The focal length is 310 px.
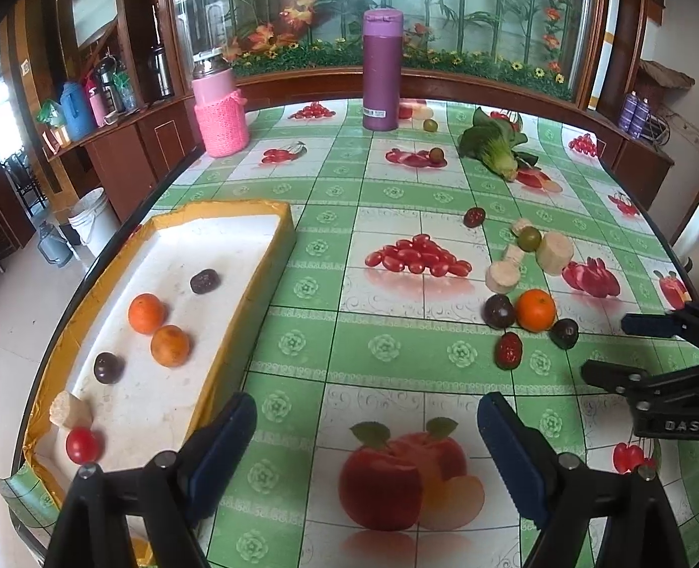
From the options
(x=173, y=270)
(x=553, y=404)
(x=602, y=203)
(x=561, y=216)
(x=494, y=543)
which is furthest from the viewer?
(x=602, y=203)

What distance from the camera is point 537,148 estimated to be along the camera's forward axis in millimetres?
465

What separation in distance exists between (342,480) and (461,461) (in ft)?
0.245

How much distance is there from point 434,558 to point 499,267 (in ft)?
0.747

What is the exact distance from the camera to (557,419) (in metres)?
0.168

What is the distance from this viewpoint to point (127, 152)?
3.568ft

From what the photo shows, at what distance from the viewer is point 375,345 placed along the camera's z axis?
21.8 cm

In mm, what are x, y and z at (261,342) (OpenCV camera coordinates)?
(-66, 43, 223)

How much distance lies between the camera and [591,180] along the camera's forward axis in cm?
40.5

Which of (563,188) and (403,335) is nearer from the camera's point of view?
(403,335)

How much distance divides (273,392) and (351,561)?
122 millimetres

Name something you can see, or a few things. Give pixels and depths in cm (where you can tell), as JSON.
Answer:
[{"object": "yellow-rimmed tray", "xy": [275, 246], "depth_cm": 23.4}, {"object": "small tomato", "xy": [82, 444]}]

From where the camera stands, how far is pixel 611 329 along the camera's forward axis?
0.214 metres

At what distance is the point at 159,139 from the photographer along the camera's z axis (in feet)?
3.668

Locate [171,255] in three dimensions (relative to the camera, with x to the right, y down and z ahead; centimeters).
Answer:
(-19.2, -3.4, 29.4)

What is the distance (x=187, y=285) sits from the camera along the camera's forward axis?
0.264 meters

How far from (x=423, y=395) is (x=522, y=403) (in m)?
0.073

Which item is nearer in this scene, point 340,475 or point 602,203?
point 340,475
